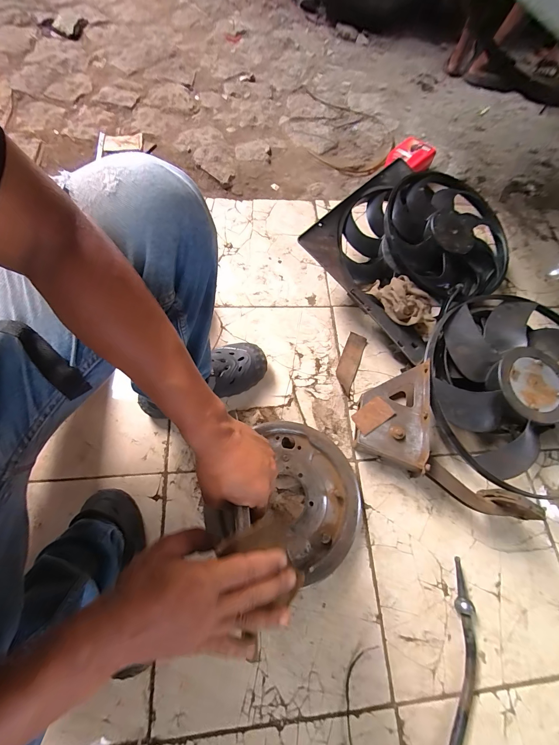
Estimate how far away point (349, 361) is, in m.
0.744
